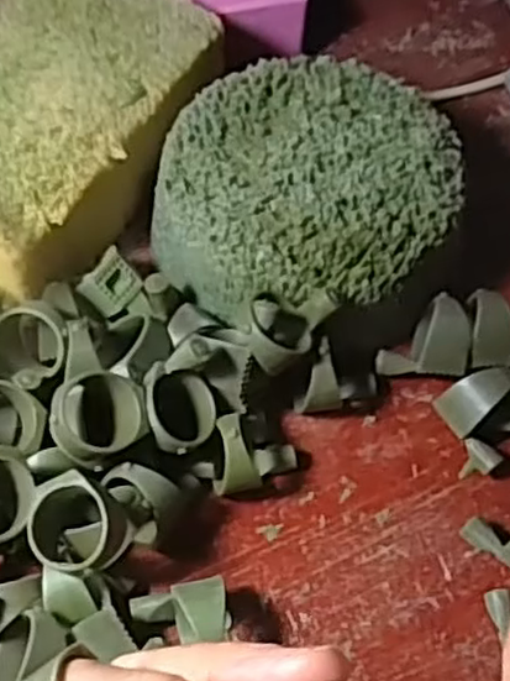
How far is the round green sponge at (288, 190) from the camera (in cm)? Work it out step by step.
Endpoints: (154, 188), (465, 188)
Real size ≈ 11.0 cm
Size in pixels = 465 − 154 = 311 px
Focal length ≈ 850 px
Distance from the camera = focal length × real size / size in pixels = 850 × 11.0 / 311 = 30.1 cm
